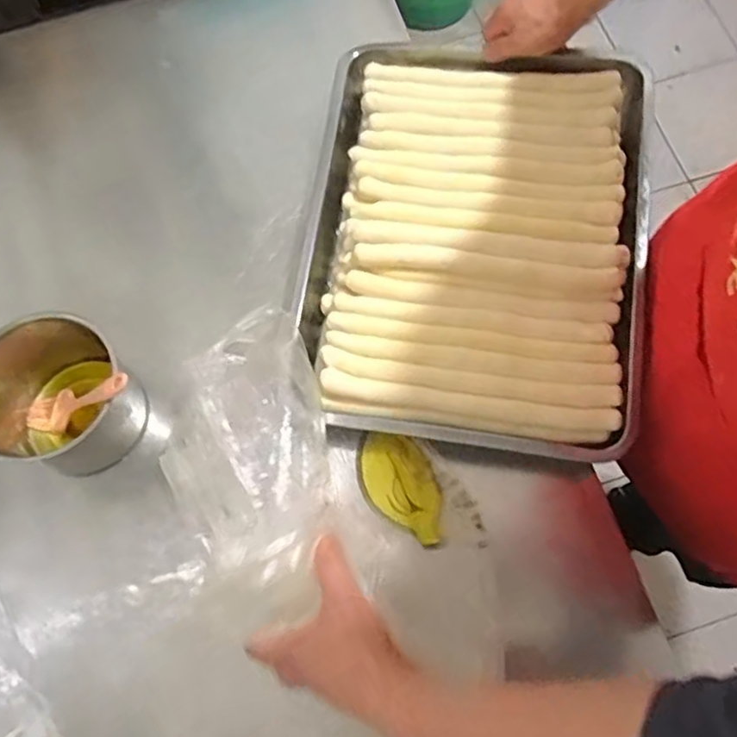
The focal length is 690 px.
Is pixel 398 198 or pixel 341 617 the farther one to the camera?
pixel 398 198

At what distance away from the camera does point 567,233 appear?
66.1 centimetres

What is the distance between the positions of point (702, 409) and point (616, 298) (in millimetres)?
150

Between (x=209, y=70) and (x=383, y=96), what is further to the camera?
(x=209, y=70)

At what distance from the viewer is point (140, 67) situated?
908 mm

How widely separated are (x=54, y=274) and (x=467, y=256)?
1.631 ft

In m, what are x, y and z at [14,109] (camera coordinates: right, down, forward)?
(-0.447, -0.327, 0.873)

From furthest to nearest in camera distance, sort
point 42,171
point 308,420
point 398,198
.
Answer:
point 42,171, point 398,198, point 308,420

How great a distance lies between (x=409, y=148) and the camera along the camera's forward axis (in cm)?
71.0

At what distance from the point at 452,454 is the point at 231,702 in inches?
12.68

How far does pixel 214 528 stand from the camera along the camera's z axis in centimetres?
64.3

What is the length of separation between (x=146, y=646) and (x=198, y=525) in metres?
0.17

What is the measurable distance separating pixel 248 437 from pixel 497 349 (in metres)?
0.24

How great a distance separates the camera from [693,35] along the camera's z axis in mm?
1754

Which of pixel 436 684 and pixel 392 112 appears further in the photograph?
pixel 392 112

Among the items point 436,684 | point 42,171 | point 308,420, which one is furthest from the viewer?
point 42,171

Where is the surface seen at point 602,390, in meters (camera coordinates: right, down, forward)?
(0.216, 0.020, 0.625)

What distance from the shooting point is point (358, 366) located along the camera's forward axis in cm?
65.1

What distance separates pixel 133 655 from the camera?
28.55 inches

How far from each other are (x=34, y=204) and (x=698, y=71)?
1.66m

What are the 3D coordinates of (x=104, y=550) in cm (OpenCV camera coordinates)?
(-24.4, 16.8, 65.5)

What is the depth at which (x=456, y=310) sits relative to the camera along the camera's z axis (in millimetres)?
659

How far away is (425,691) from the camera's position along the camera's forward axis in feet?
1.39
